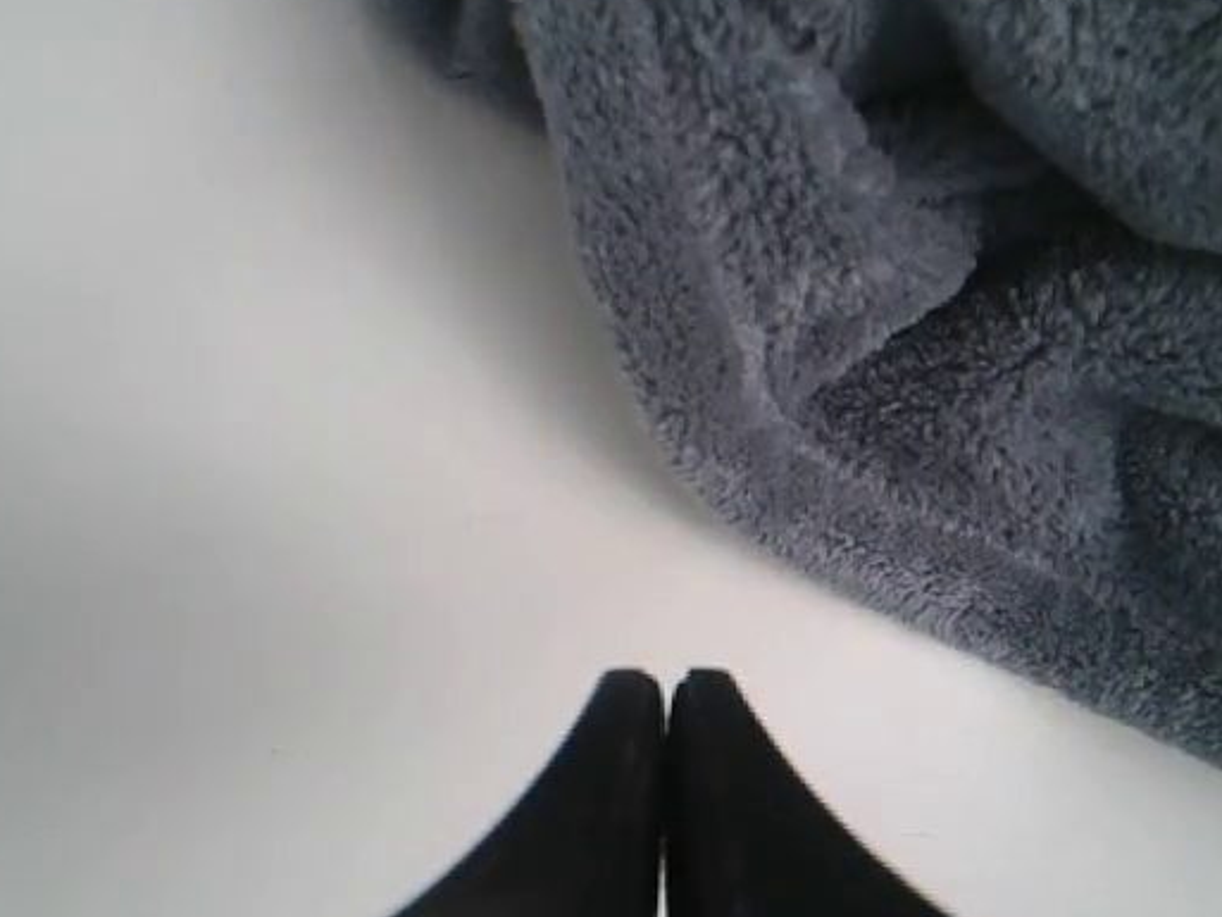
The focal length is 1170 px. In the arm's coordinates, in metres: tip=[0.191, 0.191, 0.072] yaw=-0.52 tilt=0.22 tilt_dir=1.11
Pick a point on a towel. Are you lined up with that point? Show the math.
Towel: at (999, 272)
Where the gripper would land: (657, 623)
Gap right in the picture ≈ 0.049 m
Gap up in the picture ≈ 0.059 m
Picture right, in the arm's axes = (cos(yaw), sin(yaw)) = (cos(-0.52), sin(-0.52)) = (0.868, -0.497)
Picture up, in the arm's axes = (-sin(yaw), cos(yaw)) = (0.497, 0.868)
Move = gap right × picture right + gap up × picture up = 0.049 × (0.868, -0.497) + 0.059 × (0.497, 0.868) = (0.072, 0.027) m
Goal = tip + move = (0.191, 0.191) + (0.072, 0.027) = (0.263, 0.218) m
Length of the move = √(0.072² + 0.027²) = 0.077 m
Lined up (within 0.02 m)? 0.077 ≥ 0.02, so no
